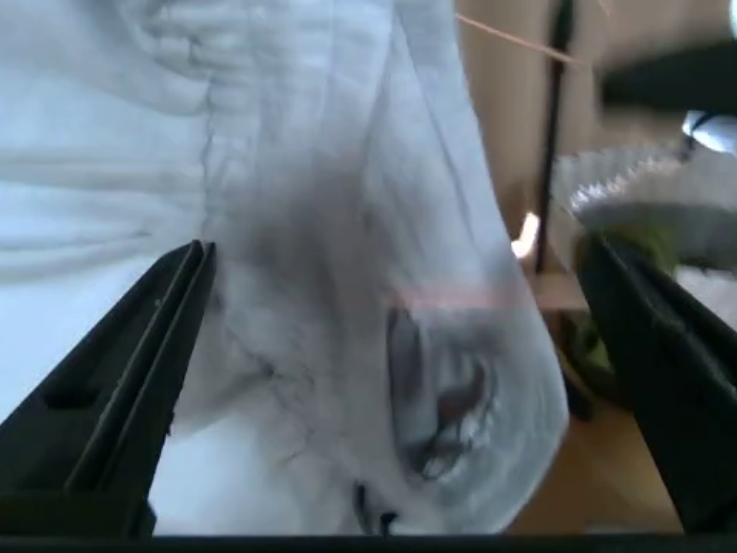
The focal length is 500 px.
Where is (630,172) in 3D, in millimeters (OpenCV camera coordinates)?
(496, -198, 967)

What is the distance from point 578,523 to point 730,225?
25.36 inches

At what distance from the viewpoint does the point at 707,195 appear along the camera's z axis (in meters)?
0.98

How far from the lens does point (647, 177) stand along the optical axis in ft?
3.18

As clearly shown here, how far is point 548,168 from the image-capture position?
0.76 metres

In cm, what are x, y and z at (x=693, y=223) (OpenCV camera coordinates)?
(64.8, -10.7, 101.8)

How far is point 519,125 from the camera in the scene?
107.4 centimetres

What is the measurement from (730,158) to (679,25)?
37.9cm

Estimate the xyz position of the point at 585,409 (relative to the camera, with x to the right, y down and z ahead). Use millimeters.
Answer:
(464, 283, 1090)

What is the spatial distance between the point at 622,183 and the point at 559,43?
470mm

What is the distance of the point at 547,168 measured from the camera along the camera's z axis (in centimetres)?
75.9

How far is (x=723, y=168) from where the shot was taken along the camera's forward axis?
0.93 meters

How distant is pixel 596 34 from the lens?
102.8 centimetres

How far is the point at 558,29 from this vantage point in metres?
0.59

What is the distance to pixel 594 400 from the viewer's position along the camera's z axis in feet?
3.61
